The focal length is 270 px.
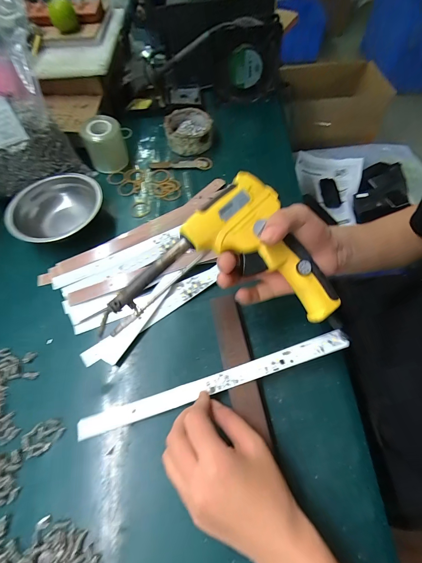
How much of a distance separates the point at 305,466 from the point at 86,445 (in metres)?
0.212

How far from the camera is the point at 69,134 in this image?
464 millimetres

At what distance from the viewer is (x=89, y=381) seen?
303 millimetres

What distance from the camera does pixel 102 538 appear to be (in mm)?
238

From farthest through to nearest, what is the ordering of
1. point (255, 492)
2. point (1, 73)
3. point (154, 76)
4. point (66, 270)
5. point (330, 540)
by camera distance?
point (154, 76)
point (1, 73)
point (66, 270)
point (330, 540)
point (255, 492)

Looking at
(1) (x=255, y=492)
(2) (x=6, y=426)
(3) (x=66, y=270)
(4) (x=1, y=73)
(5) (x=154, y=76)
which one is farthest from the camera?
(5) (x=154, y=76)

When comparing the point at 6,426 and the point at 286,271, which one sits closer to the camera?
the point at 286,271

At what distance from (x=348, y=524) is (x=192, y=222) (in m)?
0.291

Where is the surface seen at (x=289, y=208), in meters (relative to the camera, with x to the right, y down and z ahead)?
(0.069, -0.064, 0.241)

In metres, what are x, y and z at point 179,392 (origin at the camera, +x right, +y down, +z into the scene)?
(-0.033, 0.114, 0.282)

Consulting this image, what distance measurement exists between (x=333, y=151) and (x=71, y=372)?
108.8 centimetres

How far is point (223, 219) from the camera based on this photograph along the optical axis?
239 millimetres

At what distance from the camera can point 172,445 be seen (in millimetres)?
233

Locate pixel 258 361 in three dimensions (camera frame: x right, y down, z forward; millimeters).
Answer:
(49, 81, 280)

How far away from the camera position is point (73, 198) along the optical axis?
1.417ft

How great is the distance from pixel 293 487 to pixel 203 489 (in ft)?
0.327

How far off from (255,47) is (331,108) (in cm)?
79.7

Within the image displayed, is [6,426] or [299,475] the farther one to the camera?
[6,426]

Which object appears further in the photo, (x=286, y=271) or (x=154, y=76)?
(x=154, y=76)

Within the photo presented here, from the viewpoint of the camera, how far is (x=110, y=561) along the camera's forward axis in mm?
231

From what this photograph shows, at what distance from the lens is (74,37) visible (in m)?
0.521

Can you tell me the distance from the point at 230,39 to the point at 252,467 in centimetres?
60.2

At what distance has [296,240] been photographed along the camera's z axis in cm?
25.2
